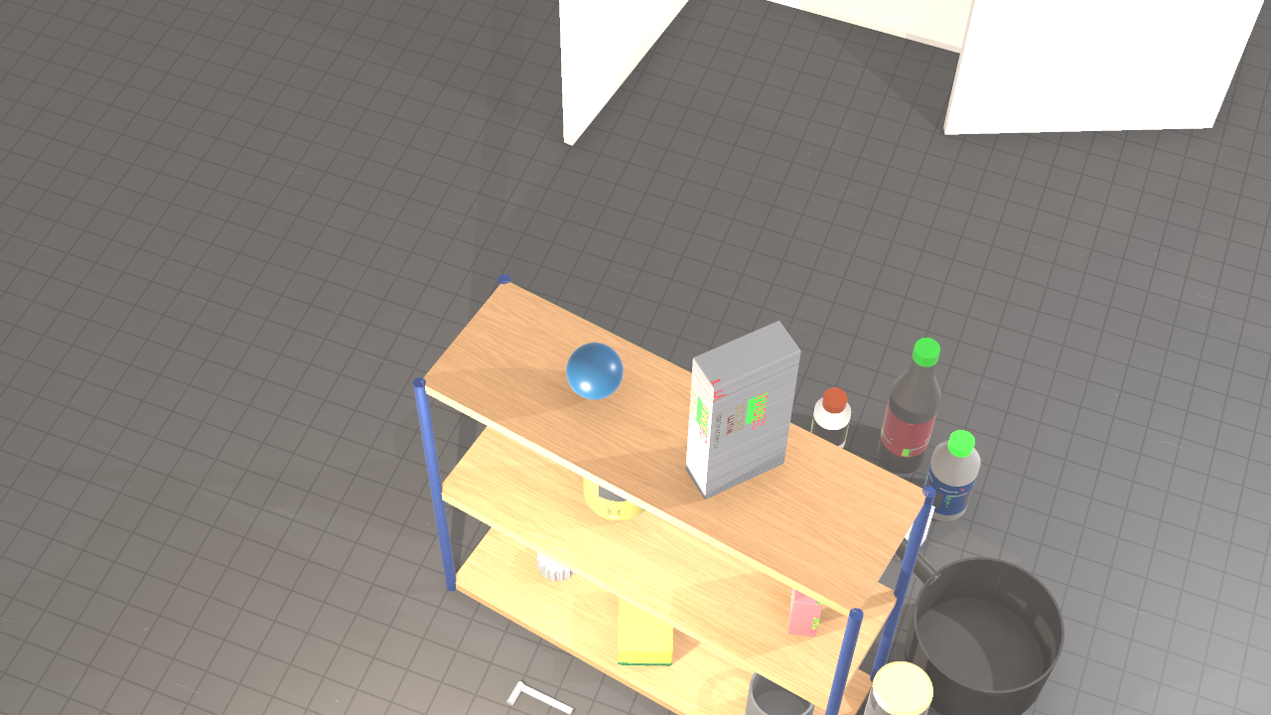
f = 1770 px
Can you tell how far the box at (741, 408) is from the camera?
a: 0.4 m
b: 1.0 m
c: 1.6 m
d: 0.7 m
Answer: c: 1.6 m
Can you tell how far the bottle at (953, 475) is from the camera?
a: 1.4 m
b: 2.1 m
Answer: b: 2.1 m
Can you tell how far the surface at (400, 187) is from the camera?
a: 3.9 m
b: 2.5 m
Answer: b: 2.5 m
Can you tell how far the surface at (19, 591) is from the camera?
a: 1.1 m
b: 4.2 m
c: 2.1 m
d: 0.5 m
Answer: c: 2.1 m
